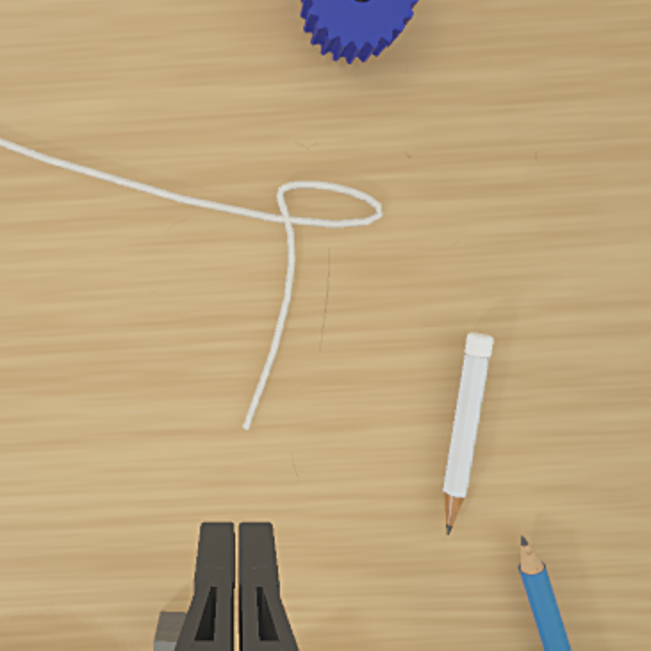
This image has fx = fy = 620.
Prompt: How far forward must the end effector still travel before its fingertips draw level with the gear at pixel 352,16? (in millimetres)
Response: 86 millimetres ahead.

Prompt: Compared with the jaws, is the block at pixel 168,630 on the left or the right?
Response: Left, I think.

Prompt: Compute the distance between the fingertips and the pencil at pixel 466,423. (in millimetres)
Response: roughly 142 millimetres

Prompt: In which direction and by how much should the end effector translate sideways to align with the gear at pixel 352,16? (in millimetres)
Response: Roughly 43 millimetres to the right for the gear at pixel 352,16.

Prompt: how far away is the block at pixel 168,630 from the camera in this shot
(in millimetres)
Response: Roughly 283 millimetres from the viewpoint.

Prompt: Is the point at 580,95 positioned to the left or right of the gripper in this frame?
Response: Easy: right.

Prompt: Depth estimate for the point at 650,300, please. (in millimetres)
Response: It's about 270 millimetres away.

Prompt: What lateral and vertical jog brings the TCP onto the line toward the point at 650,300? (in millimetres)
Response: You'd go 180 millimetres to the right and 56 millimetres up.

